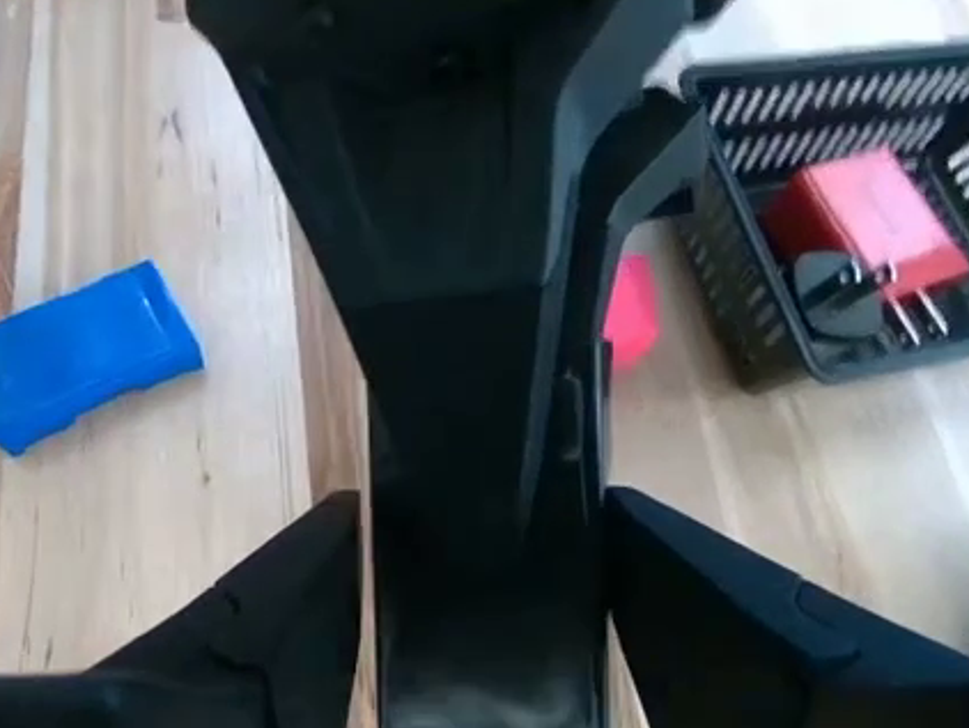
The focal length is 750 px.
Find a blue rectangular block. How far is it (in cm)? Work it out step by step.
Position in the image: (81, 352)
Endpoints: (50, 299), (100, 405)
Size in pixels = √((100 - 50)² + (405 - 299)²) = 117 px
Real size ≈ 3.5 cm
Depth = focal length × real size / size in pixels = 750 × 3.5 / 117 = 22.4 cm
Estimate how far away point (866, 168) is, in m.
0.27
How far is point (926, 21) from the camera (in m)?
0.35
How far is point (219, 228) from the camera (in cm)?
25.5
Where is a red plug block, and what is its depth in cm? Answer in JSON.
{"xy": [871, 217], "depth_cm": 26.0}
